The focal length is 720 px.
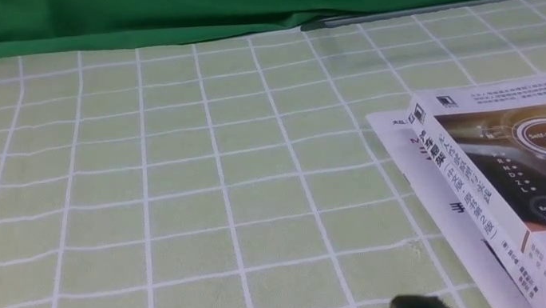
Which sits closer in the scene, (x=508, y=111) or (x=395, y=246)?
(x=395, y=246)

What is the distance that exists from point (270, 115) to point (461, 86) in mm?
135

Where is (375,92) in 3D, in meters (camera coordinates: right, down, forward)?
(0.072, -0.043, 0.513)

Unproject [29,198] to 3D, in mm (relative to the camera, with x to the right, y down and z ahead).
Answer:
(-148, 27, 433)

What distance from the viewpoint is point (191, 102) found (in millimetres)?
522

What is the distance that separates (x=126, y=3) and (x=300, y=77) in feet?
0.573

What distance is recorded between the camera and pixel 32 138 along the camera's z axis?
498 millimetres

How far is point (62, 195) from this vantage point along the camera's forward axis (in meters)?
0.432

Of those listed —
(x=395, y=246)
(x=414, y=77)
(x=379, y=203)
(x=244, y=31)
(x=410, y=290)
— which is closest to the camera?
(x=410, y=290)

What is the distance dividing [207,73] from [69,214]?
18.8 cm

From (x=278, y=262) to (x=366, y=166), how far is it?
0.098 m

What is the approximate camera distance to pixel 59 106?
53.5 cm

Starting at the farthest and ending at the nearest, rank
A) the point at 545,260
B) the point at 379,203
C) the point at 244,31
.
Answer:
1. the point at 244,31
2. the point at 379,203
3. the point at 545,260

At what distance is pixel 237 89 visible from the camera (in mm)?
533

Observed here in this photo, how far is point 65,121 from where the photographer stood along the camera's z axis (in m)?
0.514

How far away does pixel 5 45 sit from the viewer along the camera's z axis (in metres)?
0.609

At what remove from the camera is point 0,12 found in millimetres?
595

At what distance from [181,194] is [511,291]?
0.624ft

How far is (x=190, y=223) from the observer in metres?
0.399

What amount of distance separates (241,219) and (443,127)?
0.393 ft

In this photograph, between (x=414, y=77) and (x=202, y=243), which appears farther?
(x=414, y=77)

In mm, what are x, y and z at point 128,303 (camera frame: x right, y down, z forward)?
(-71, 73, 347)

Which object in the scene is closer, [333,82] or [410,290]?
[410,290]
